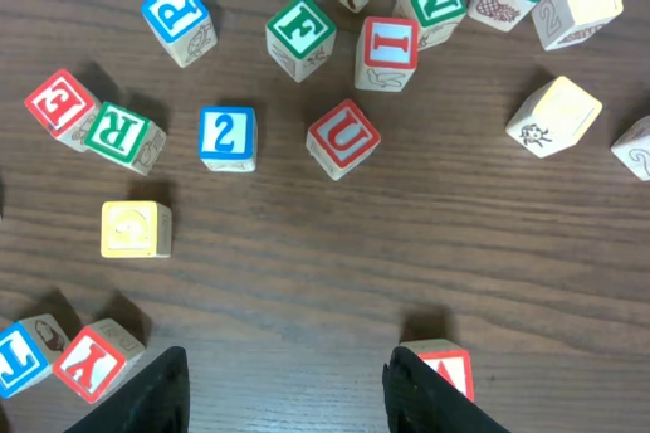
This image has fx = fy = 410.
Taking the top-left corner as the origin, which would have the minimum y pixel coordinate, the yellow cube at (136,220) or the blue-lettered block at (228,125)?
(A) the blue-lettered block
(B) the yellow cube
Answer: A
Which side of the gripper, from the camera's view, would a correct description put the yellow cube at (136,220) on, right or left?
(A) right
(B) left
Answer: B
